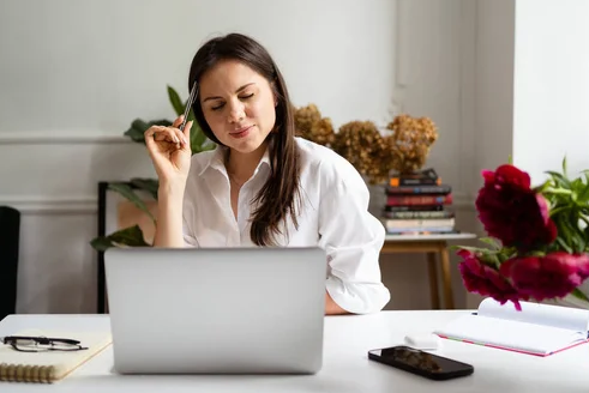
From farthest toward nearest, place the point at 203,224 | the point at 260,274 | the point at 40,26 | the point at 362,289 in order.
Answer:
the point at 40,26 > the point at 203,224 > the point at 362,289 > the point at 260,274

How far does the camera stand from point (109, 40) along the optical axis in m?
3.43

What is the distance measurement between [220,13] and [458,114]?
3.80 feet

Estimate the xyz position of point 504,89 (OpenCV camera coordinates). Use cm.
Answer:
(86, -44, 324)

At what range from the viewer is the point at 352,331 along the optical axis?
5.02 feet

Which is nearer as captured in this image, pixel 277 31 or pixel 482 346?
pixel 482 346

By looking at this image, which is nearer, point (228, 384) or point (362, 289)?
point (228, 384)

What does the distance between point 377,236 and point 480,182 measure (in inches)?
63.5

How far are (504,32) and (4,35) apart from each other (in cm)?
211

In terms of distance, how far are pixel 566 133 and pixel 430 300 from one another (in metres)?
0.98

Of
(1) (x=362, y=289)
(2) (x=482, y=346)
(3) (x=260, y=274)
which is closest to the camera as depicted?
(3) (x=260, y=274)

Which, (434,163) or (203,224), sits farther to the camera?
(434,163)

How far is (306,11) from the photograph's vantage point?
348 cm

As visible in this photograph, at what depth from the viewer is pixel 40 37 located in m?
3.42

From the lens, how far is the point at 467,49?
356cm

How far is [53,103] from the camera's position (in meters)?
3.43

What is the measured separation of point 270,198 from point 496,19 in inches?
68.0

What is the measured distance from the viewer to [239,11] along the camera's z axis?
346 cm

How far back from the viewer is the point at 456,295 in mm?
3613

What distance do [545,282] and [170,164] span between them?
1142mm

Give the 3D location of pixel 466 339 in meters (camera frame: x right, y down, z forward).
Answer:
(0.31, 0.26, 1.43)

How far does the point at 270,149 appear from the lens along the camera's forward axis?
6.92 ft

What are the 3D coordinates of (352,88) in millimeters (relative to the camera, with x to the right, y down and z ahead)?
(256, -482, 3510)
